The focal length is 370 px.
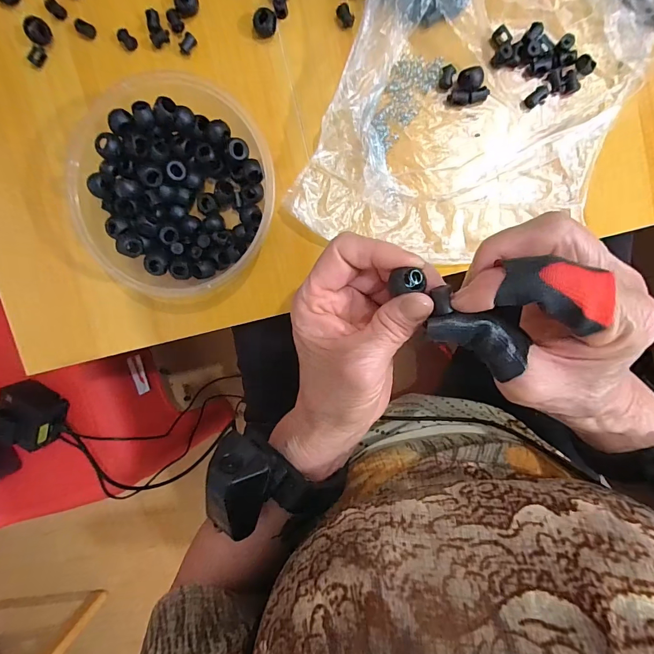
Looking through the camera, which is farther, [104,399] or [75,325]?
[104,399]

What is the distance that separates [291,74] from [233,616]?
0.378 m

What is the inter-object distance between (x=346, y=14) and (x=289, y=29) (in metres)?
0.044

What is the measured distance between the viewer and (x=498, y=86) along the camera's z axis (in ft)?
0.908

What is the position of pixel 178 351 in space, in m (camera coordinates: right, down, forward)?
(-0.362, 0.061, 0.909)

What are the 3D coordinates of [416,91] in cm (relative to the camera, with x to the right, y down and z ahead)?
(6.8, -17.7, 28.1)

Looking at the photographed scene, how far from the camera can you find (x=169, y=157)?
279 millimetres

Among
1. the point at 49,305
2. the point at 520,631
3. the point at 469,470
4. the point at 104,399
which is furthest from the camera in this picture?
the point at 104,399

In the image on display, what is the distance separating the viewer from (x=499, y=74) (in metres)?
0.276

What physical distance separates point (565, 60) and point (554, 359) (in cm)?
23.6

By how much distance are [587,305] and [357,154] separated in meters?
0.197

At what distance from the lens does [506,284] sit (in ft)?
0.504

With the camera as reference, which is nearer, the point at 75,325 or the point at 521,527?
the point at 521,527

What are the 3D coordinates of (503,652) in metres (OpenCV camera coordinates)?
(0.065, 0.120, 0.138)

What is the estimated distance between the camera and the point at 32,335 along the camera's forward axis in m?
0.340

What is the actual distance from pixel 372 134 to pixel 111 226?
205mm

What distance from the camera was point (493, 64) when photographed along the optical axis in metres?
0.275

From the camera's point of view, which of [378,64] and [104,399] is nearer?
[378,64]

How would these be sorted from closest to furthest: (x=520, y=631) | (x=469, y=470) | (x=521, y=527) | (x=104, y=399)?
(x=520, y=631) < (x=521, y=527) < (x=469, y=470) < (x=104, y=399)

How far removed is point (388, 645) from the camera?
14.4cm

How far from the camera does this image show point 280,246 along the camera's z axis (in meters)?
0.311

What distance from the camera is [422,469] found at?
25.8 centimetres

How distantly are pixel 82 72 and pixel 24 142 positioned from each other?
0.076m
